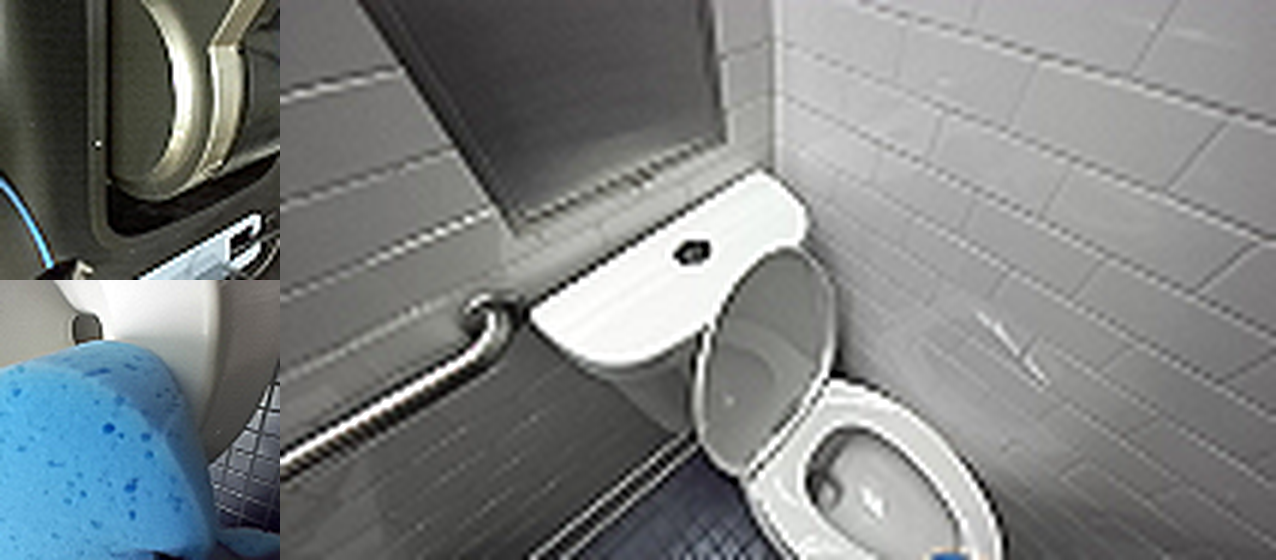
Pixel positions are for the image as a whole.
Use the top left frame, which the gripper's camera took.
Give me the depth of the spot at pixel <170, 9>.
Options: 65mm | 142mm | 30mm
142mm

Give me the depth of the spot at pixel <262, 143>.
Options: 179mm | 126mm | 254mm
179mm

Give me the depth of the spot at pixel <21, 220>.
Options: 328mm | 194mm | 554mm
194mm

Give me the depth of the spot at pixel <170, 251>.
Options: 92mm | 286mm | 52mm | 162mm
286mm

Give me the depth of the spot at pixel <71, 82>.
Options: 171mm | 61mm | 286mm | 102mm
171mm

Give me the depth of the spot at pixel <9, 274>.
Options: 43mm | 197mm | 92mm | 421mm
197mm

